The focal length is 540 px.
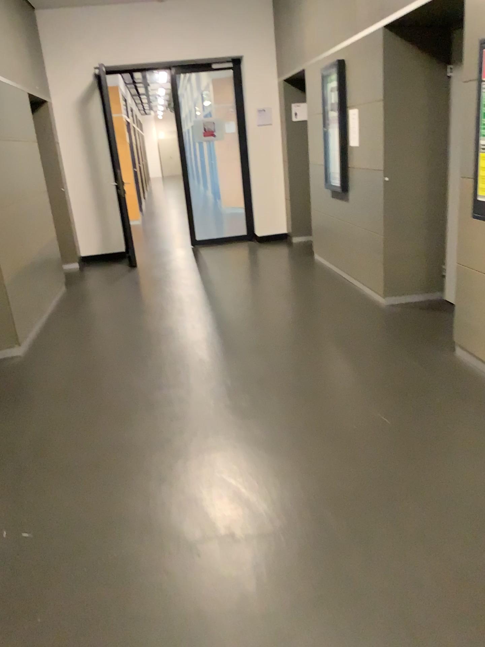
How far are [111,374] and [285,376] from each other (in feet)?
3.99

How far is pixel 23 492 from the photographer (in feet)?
8.02

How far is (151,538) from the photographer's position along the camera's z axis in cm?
207

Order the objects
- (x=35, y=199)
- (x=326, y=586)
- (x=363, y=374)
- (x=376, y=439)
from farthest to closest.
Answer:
(x=35, y=199) > (x=363, y=374) > (x=376, y=439) > (x=326, y=586)

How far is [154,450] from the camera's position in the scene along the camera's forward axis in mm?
2688

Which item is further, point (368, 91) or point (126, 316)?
point (126, 316)

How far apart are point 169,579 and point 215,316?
115 inches

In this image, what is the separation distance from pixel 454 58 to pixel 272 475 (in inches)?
109

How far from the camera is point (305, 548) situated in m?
1.94

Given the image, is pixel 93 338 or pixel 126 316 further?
pixel 126 316

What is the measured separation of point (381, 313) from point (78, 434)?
8.52ft

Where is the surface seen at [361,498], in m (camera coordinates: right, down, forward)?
(0.49, 0.74, 2.18)

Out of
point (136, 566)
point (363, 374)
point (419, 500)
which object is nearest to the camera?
point (136, 566)

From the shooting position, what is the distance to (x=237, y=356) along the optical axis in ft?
12.3

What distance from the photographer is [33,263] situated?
15.2 feet

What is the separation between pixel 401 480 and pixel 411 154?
8.92 ft

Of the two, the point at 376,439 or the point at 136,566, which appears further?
the point at 376,439

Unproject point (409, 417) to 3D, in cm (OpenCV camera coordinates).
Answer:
(87, 52, 277)

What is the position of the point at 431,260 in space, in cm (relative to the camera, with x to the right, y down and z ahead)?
(157, -46, 441)

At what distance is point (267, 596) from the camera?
1.76m

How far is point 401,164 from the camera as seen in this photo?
4.11 metres

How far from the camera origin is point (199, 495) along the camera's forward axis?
2299 millimetres

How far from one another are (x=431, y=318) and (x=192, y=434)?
2.33 meters
